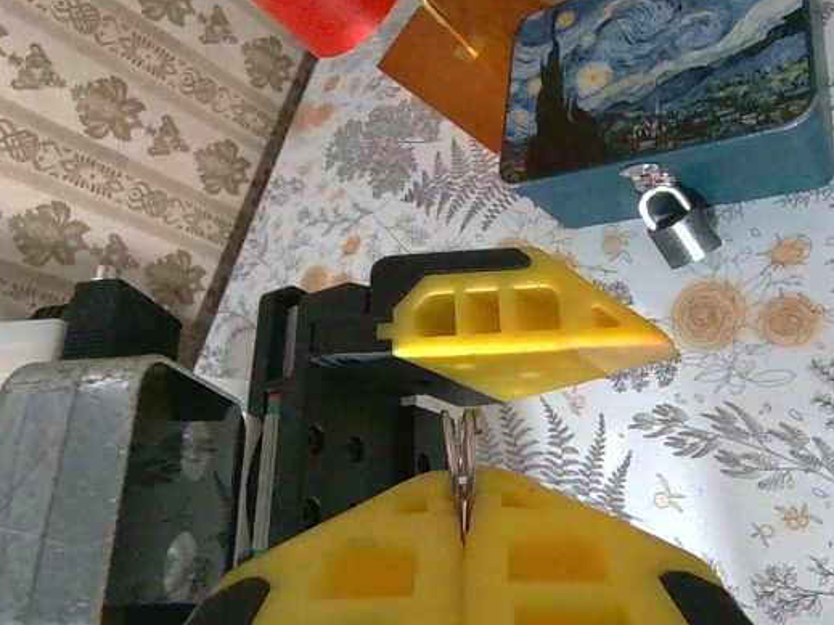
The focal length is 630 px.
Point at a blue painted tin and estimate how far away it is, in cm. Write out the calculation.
Position in the image: (683, 65)
Edge pixels: (508, 102), (821, 48)
Apparent size = √((821 − 508)² + (102 − 48)²) = 318 px
Actual size ≈ 17.5 cm
Depth = focal length × actual size ÷ apparent size = 630 × 17.5 ÷ 318 = 34.7 cm
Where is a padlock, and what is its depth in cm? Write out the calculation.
Position in the image: (683, 236)
Edge pixels: (651, 186), (699, 258)
Apparent size = √((699 − 651)² + (258 − 186)²) = 87 px
Actual size ≈ 5.0 cm
Depth = focal length × actual size ÷ apparent size = 630 × 5.0 ÷ 87 = 36.2 cm
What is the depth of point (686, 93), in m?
0.32
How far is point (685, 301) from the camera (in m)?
0.36
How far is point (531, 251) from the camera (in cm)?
15.1
